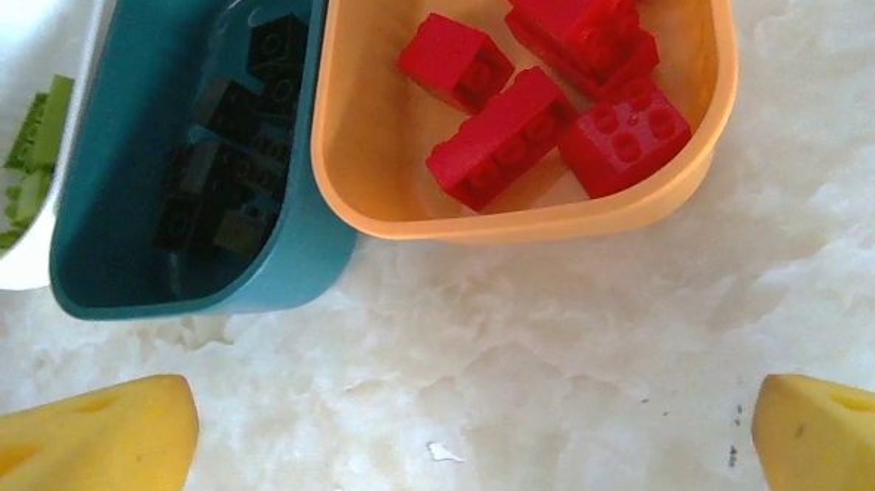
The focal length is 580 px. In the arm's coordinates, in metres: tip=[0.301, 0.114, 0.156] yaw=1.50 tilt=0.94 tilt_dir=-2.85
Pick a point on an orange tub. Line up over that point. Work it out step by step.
Orange tub: pixel (369, 47)
Where the gripper would land: (647, 419)
Error right in the image ≈ -0.101 m
Error up in the image ≈ 0.166 m
Image right, in the arm's axes = (cos(yaw), sin(yaw)) = (cos(1.50), sin(1.50)) = (0.071, 0.997)
Image up, in the arm's axes = (-sin(yaw), cos(yaw)) = (-0.997, 0.071)
Move = error right × image right + error up × image up = -0.101 × (0.071, 0.997) + 0.166 × (-0.997, 0.071) = (-0.173, -0.089) m
New position = tip + move = (0.301, 0.114) + (-0.173, -0.089) = (0.128, 0.025) m
Length of the move = √((-0.173)² + (-0.089)²) = 0.195 m
Lined up already (within 0.02 m)? 0.195 ≥ 0.02, so no
